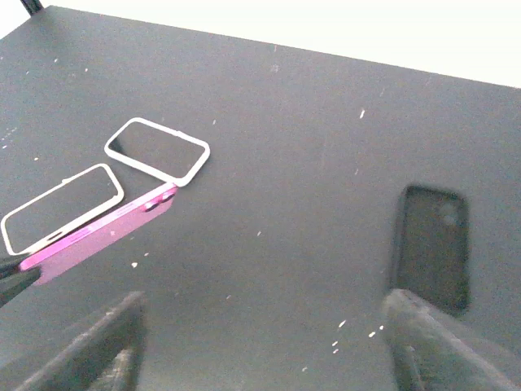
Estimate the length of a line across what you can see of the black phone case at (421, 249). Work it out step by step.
Real size ≈ 8.0 cm
Endpoints: (395, 247), (468, 254)
Size in the image = √((468 - 395)² + (254 - 247)²) = 73 px
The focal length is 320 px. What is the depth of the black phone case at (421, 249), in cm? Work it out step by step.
Distance = focal length × real size / size in the image = 320 × 8.0 / 73 = 35.1 cm
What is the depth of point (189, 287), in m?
0.361
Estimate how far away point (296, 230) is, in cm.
38.8
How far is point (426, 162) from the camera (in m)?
0.426
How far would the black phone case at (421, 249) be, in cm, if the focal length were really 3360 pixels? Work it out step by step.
Distance = focal length × real size / size in the image = 3360 × 8.0 / 73 = 368.2 cm
